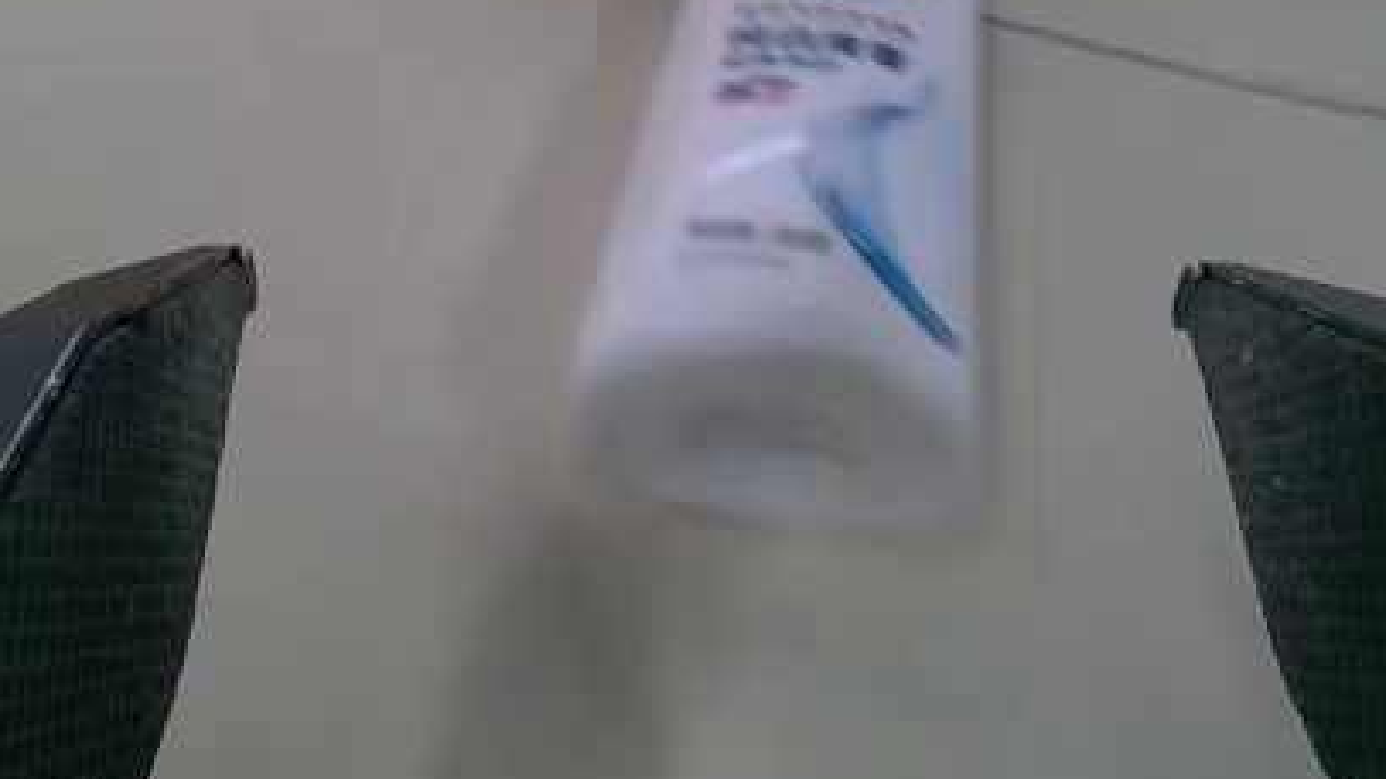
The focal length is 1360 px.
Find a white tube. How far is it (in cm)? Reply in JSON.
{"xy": [797, 213], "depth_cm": 15.8}
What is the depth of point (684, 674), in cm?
14.5
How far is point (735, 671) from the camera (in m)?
0.146
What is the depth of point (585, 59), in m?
0.229
